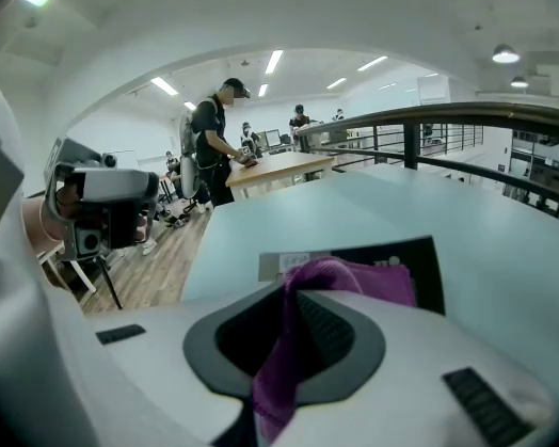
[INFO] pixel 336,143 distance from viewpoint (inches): 82.0
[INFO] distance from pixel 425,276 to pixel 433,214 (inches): 11.6
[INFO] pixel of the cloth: 356,278
